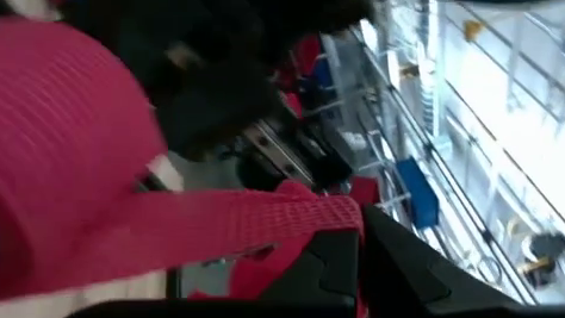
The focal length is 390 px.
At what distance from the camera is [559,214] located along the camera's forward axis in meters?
3.119

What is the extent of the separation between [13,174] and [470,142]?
4400mm

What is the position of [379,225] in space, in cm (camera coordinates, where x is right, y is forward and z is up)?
(2.2, 8.6, -1.5)

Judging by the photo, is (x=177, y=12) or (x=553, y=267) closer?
(x=177, y=12)

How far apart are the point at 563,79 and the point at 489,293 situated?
3378 millimetres

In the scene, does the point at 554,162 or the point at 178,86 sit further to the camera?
the point at 554,162

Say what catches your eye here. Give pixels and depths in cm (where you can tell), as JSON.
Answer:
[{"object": "free strip", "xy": [297, 219]}, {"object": "roll", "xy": [23, 150], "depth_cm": 8.9}]

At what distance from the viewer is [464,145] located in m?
4.067

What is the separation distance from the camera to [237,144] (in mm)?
187

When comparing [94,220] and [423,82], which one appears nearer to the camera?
[94,220]

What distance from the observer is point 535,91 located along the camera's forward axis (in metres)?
2.952

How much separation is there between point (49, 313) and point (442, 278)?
0.450m

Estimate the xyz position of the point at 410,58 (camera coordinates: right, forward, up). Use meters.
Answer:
(1.517, 4.372, 1.183)

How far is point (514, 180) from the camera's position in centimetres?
352.8

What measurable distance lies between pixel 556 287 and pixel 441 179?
1494mm

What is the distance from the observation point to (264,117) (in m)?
0.153

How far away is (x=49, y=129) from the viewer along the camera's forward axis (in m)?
0.093

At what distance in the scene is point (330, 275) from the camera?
0.064 m
